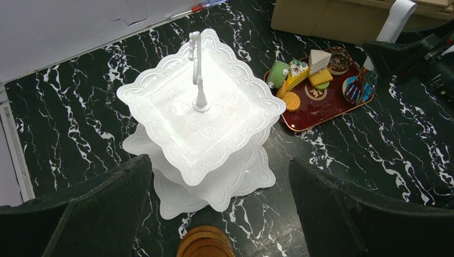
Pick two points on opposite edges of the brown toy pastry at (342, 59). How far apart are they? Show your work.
True size ~ 5.2 cm
Edges: (329, 61), (350, 59)
Size in pixels = sqrt((350 - 329)**2 + (61 - 59)**2) = 21 px
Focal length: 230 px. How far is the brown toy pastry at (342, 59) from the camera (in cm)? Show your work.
Distance = focal length * true size / size in pixels = 230 * 5.2 / 21 = 57.0 cm
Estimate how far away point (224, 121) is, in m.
0.272
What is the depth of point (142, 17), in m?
0.608
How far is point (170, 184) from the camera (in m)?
0.480
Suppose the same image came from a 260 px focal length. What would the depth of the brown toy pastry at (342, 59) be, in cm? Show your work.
Distance = focal length * true size / size in pixels = 260 * 5.2 / 21 = 64.4 cm
